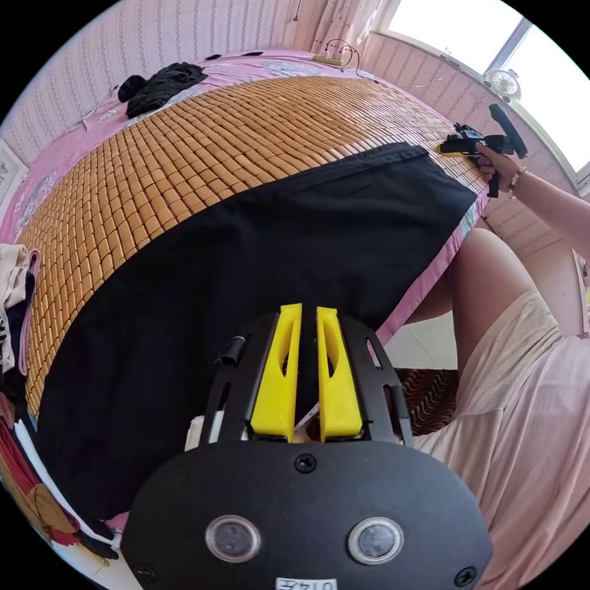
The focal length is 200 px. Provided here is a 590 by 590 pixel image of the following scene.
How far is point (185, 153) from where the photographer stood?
12.21 inches

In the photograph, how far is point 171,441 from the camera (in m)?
0.15

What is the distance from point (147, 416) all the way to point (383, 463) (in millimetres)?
233

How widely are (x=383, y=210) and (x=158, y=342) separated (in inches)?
14.10

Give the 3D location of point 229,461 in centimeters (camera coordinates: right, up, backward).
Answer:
(-2.0, -4.6, -4.3)

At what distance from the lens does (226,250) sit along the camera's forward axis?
233mm

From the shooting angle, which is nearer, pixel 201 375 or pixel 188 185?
pixel 201 375

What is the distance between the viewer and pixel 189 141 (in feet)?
1.07

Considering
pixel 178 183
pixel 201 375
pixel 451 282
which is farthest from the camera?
pixel 451 282

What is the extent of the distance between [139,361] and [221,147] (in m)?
0.39

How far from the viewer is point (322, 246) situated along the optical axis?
0.25 m

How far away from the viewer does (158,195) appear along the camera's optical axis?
0.890 ft

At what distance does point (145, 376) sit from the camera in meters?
0.17

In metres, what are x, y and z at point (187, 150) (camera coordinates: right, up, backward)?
(-0.222, 0.291, -0.314)

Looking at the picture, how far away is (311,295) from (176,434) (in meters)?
0.21

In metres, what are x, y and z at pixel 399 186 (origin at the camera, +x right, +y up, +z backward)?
(0.195, 0.212, -0.320)

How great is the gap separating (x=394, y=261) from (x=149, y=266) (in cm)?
32.0

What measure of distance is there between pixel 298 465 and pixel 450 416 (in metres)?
0.33

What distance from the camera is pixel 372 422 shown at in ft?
0.19

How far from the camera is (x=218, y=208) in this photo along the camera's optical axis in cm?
24.5

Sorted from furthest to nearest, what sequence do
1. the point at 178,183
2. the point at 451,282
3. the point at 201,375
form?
1. the point at 451,282
2. the point at 178,183
3. the point at 201,375

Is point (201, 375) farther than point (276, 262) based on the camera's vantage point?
No

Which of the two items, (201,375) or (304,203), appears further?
(304,203)
